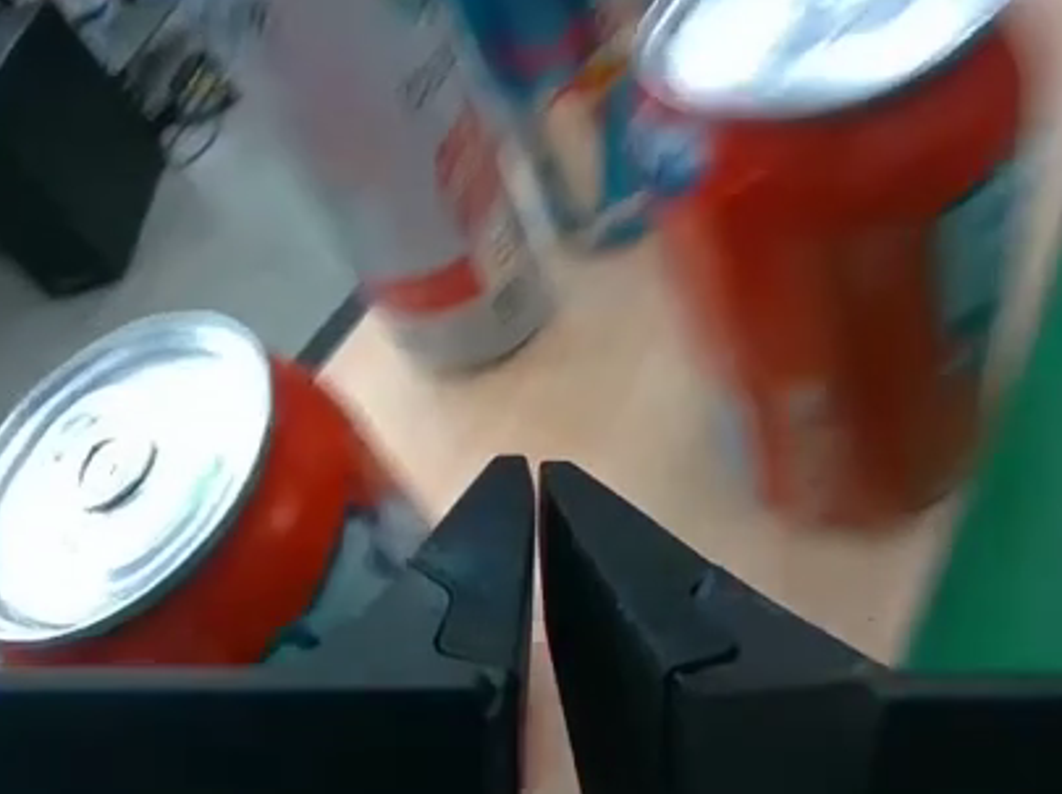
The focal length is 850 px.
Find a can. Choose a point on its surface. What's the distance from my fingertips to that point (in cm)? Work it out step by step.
Where the fingertips would meet: at (534, 494), depth: about 11.0 cm
Can: at (829, 116), depth: about 12.0 cm
Forward = object depth - fingertip depth = 12.0 - 11.0 = 1.0 cm
Right of the fingertips: about 4.3 cm
Down from the fingertips: about -5.2 cm
Straight-line distance = sqrt(forward^2 + right^2 + down^2) = sqrt(1.0^2 + 4.3^2 + (-5.2)^2) = 6.8 cm
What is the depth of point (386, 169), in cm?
21.2
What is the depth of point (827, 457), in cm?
17.7
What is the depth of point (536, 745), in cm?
19.3
